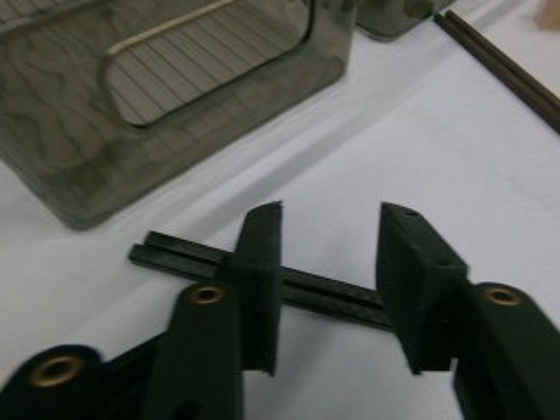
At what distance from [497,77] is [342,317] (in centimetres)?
15.9

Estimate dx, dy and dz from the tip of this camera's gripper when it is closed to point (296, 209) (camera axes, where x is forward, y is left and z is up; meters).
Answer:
(0.043, 0.008, 0.008)

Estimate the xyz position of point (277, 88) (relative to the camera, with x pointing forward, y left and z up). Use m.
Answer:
(0.166, 0.001, 0.053)

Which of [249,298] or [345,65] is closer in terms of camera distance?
[249,298]

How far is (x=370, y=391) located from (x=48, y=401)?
95 mm

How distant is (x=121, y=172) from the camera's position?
5.52 inches

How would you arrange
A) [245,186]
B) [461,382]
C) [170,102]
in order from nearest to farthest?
[461,382]
[245,186]
[170,102]

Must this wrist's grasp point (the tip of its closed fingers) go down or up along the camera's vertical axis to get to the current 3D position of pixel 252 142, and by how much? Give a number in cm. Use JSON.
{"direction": "up", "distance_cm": 3.8}

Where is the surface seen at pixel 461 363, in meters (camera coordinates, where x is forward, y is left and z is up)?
(0.070, -0.034, -0.029)

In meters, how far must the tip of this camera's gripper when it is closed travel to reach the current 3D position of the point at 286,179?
0.06

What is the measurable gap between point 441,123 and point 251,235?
13.6 centimetres

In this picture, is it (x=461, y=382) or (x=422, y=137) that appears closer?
(x=461, y=382)

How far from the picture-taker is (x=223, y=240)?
148 millimetres

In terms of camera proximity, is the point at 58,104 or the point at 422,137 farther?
the point at 422,137

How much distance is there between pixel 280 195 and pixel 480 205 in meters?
0.08

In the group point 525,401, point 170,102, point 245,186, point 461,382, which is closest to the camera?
point 525,401

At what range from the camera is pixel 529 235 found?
14.7cm

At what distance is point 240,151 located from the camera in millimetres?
172

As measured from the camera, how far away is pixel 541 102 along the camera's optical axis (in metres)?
0.18

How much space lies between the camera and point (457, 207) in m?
0.15

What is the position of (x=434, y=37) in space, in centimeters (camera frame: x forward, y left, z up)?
(21.7, -9.1, 10.1)

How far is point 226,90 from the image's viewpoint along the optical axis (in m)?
0.15

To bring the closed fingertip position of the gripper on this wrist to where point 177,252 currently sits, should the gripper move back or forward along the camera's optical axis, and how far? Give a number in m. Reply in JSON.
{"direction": "forward", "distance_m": 0.029}

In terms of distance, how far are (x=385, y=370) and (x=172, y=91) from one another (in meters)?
0.16

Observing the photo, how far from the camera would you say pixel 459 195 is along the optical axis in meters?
0.16

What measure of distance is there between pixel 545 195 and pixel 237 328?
156 mm

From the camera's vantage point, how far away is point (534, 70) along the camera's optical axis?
20.0 centimetres
